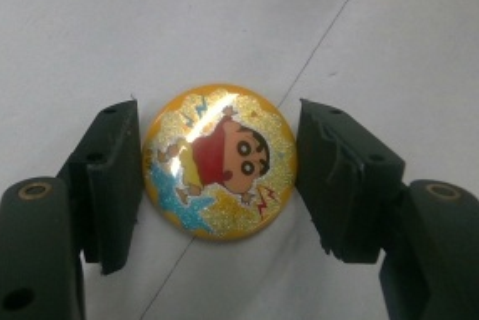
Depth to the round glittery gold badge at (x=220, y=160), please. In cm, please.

9 centimetres

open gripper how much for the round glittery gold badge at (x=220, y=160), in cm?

4 centimetres

